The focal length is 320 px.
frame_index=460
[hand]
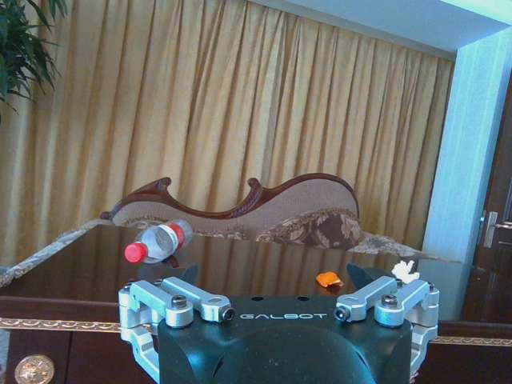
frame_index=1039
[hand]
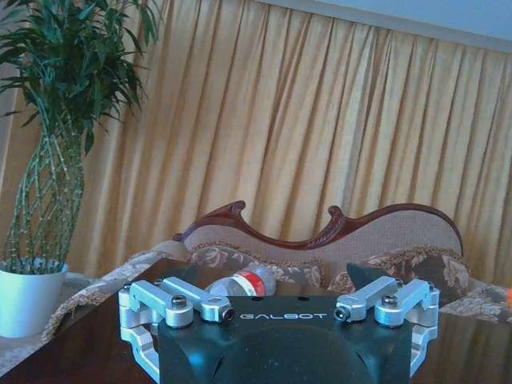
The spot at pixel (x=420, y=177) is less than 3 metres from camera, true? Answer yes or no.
yes
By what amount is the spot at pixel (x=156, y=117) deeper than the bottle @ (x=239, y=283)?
Something like 1.91 metres.
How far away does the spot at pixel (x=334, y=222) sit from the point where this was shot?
Depth: 1.86 metres.
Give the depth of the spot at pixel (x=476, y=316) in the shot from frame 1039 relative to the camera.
Approximately 1.28 metres.
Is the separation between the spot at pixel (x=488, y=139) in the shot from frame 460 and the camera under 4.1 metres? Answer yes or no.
yes
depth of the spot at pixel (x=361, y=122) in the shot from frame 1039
It's roughly 2.37 metres from the lens.
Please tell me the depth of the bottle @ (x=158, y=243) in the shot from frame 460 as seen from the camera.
Somewhere near 0.58 metres.
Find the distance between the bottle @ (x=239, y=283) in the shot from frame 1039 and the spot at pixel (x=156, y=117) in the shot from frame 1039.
2.17 metres or so.
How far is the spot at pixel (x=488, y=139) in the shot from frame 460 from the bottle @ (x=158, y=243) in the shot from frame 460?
Straight line: 2.41 metres.
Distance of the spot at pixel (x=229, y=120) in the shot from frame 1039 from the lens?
About 2.37 metres from the camera.
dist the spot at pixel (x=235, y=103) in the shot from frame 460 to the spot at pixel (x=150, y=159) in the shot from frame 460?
Approximately 0.81 metres.
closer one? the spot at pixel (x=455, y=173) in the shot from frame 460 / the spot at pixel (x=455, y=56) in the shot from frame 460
Pretty sure it's the spot at pixel (x=455, y=173) in the shot from frame 460.
